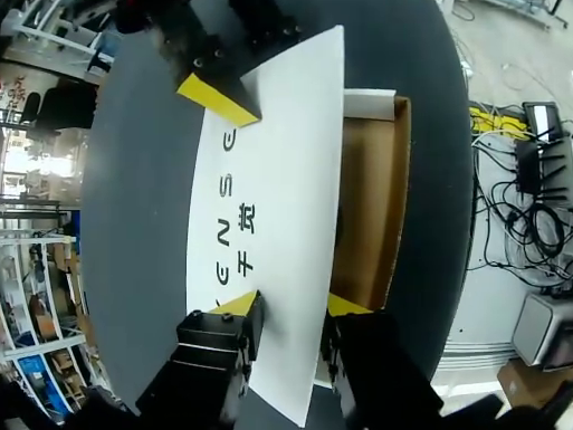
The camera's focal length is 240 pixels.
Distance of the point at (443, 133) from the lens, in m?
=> 0.138 meters
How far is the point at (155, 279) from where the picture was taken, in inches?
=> 10.6 inches
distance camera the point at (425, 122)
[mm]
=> 144 millimeters
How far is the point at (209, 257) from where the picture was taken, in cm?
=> 15.0 centimeters
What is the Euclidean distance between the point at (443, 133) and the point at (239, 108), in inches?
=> 5.7 inches
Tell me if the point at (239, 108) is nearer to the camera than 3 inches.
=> no
